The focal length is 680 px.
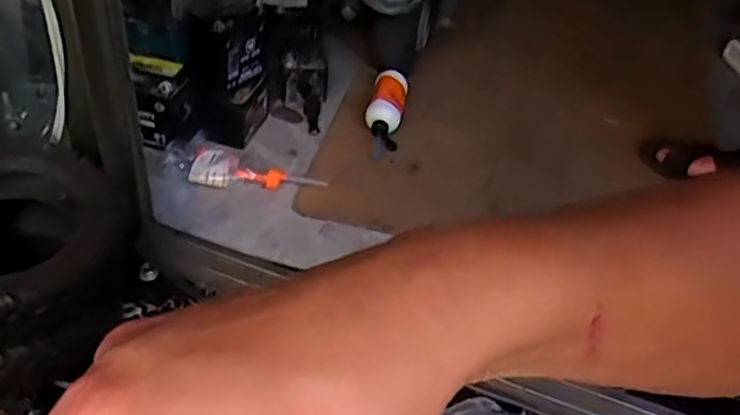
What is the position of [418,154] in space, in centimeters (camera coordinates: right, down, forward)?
(8.5, -9.3, 118.2)

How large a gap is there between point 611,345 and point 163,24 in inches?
39.91

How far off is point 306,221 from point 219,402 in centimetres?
88.8

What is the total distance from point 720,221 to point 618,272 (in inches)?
2.27

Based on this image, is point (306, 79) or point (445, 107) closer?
point (306, 79)

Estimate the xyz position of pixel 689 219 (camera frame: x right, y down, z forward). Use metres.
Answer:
(0.107, 0.004, 0.227)

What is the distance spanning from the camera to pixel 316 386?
0.163 m

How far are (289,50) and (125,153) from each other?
0.450m

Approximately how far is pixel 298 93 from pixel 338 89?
0.083m

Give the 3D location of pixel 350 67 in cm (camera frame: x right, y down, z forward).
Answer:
(-3.9, -28.2, 136.9)

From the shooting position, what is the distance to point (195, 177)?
106.2 centimetres

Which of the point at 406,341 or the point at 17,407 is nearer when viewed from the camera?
the point at 406,341

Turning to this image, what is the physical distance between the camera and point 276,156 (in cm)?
120.5

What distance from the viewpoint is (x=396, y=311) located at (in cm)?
17.3

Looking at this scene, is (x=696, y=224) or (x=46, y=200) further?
(x=46, y=200)

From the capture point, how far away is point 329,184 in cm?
109.5

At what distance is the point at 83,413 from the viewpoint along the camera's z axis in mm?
170

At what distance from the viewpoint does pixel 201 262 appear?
96.1 centimetres

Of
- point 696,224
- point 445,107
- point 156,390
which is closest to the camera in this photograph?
point 156,390

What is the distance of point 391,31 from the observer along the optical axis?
1.268m

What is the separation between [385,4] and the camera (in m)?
1.214

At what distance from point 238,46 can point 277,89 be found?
0.197m

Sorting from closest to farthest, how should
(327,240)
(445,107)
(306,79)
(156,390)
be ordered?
(156,390) < (327,240) < (306,79) < (445,107)
